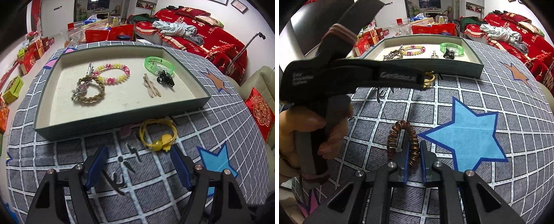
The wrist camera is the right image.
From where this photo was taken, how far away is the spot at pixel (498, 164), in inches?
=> 3.9 in
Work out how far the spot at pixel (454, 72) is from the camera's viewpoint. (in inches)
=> 7.6 in
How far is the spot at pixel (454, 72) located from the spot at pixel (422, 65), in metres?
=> 0.068 m
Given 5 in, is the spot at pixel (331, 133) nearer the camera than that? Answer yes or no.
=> yes
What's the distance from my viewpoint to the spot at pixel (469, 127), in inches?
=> 5.4 in
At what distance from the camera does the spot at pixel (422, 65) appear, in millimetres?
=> 193 mm
